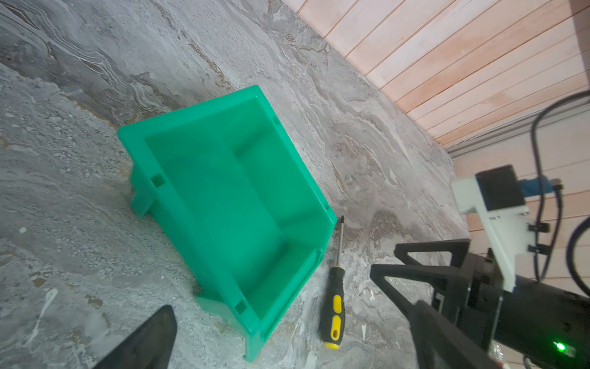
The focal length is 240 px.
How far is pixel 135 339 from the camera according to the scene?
74 mm

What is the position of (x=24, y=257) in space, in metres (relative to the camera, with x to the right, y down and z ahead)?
(-0.171, 0.043, 0.149)

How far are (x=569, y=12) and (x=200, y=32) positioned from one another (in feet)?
2.23

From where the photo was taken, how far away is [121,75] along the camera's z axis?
0.695ft

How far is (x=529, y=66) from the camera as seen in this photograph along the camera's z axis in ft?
1.82

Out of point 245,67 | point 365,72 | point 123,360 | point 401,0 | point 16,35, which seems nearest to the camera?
point 123,360

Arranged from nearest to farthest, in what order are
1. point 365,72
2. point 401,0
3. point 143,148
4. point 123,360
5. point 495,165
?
point 123,360, point 143,148, point 401,0, point 365,72, point 495,165

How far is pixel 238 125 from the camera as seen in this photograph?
0.767ft

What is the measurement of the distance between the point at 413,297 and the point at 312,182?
12.88 inches

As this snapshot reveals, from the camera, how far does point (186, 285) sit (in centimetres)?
20.3

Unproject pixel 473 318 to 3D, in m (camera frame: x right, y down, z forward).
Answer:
(0.133, 0.093, 0.179)

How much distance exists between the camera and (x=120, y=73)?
21.1cm

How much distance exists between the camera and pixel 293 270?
0.23 meters

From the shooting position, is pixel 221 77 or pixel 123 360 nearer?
pixel 123 360

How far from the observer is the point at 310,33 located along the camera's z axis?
0.43 m

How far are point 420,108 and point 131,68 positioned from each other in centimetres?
69.3

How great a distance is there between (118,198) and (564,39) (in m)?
0.83

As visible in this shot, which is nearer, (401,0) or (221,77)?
(221,77)

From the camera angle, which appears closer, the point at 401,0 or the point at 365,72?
the point at 401,0

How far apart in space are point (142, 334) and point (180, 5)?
31.9cm

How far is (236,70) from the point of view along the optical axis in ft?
0.97

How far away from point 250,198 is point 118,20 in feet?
0.67

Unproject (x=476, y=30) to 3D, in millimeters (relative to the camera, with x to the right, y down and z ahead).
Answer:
(377, -299, 485)
